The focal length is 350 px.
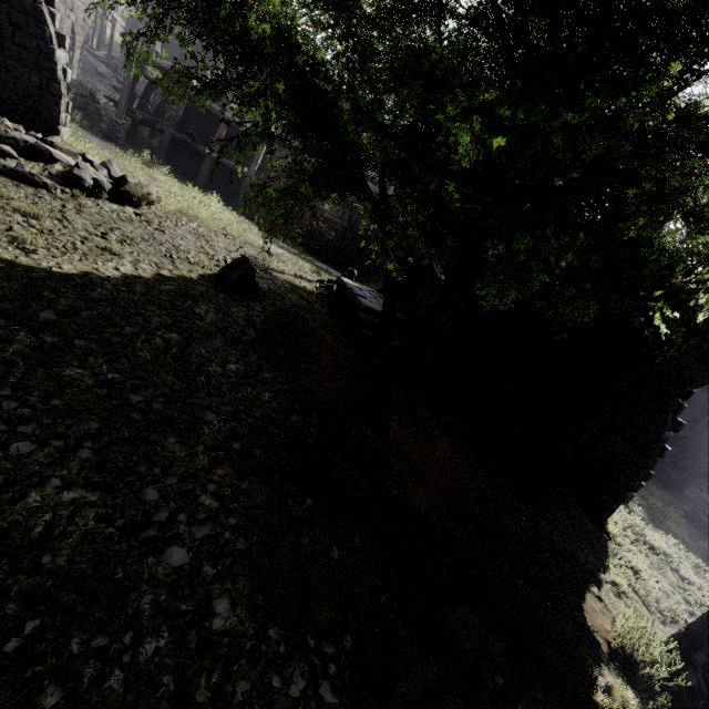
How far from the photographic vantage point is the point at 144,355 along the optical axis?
6.07 meters

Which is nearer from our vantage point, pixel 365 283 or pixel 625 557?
pixel 625 557

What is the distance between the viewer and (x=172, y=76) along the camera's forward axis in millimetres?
20688

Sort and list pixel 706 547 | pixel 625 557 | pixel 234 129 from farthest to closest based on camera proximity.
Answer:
pixel 234 129
pixel 706 547
pixel 625 557

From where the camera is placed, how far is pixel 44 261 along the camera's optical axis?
6723mm

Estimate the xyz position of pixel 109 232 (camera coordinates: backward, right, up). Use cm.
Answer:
(-912, -631, 315)

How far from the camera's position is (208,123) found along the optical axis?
2170 cm

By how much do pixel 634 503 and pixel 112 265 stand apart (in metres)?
19.6

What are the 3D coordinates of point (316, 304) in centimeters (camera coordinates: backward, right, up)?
(-1311, -141, 186)

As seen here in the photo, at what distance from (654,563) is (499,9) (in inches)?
566

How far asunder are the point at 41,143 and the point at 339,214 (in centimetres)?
1809

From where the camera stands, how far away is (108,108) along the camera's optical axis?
24891mm

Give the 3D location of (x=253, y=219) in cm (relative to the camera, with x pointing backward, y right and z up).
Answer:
(-2116, -605, 803)

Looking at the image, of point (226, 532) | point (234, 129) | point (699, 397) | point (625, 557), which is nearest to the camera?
point (226, 532)

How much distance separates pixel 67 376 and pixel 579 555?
10638mm

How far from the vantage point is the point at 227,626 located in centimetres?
345

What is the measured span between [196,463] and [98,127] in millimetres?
23822

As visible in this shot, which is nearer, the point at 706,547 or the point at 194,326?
the point at 194,326

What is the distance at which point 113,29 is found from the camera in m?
47.0

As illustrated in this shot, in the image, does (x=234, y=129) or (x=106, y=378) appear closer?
(x=106, y=378)

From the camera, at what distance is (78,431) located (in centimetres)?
430

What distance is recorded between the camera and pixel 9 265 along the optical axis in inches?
242

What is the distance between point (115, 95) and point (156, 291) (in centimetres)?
3179
